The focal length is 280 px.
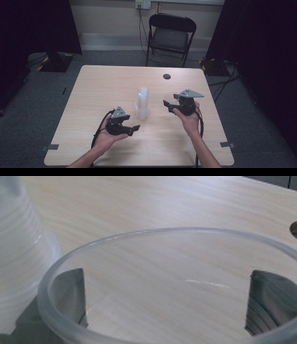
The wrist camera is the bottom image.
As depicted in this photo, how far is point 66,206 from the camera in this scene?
389mm

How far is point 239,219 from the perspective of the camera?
1.161ft

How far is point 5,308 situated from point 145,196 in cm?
27.9

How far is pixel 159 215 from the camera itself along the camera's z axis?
365mm

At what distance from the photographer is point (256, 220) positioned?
13.83 inches

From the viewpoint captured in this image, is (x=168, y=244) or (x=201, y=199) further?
(x=201, y=199)

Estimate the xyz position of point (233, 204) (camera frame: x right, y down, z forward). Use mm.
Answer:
(113, -74, 380)

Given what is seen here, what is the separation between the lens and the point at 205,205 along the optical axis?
38.0 cm

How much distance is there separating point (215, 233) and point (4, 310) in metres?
0.127

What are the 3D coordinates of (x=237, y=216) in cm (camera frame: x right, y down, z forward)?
(11.1, -5.3, 35.9)

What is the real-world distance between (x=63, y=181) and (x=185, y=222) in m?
0.213

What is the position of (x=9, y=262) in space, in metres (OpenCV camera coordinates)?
(-0.074, 0.001, 0.150)

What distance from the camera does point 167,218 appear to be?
1.186ft

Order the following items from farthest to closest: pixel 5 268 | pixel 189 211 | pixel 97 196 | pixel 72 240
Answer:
1. pixel 97 196
2. pixel 189 211
3. pixel 72 240
4. pixel 5 268

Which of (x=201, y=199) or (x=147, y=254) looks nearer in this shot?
(x=147, y=254)

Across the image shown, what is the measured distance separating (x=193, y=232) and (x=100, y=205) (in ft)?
0.861

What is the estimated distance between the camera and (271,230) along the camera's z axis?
1.107ft

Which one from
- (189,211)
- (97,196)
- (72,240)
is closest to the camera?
(72,240)

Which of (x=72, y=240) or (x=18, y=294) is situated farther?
(x=72, y=240)

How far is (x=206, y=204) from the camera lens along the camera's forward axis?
0.382 m

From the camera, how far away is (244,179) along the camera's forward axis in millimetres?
428

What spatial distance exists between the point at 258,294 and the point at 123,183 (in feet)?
1.143

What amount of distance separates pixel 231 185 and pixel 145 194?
4.95 inches
